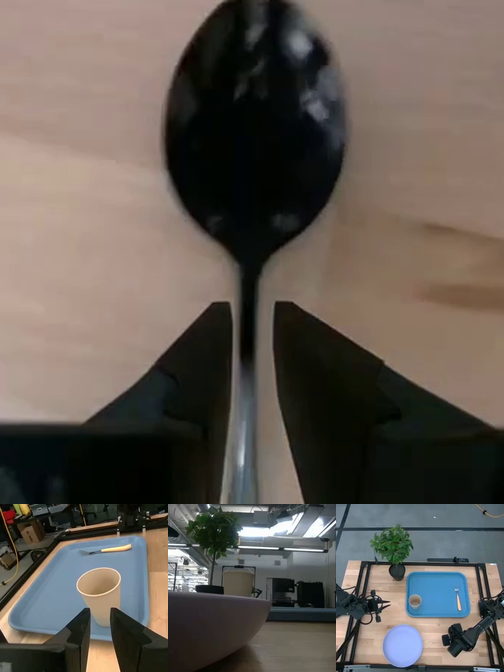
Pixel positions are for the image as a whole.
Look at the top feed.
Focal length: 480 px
tool-frame planar end effector move to the spoon at (253, 104): Left by 0.1 cm, then up by 4.6 cm.
tool tip to the spoon at (253, 104) along axis: 1.1 cm.
